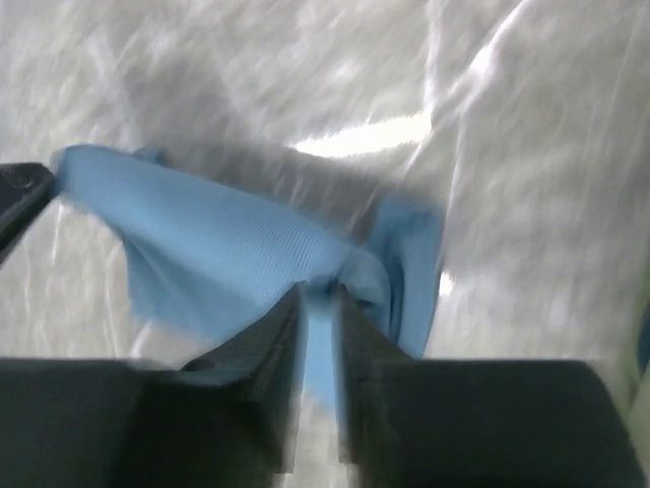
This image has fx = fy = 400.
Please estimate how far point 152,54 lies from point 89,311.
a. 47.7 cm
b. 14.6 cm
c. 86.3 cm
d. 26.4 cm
d
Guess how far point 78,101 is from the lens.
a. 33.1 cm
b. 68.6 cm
a
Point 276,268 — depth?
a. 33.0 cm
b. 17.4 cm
b
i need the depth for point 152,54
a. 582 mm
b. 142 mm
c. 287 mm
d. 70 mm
c
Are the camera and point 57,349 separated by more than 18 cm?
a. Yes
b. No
a
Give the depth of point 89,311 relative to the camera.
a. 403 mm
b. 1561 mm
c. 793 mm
a
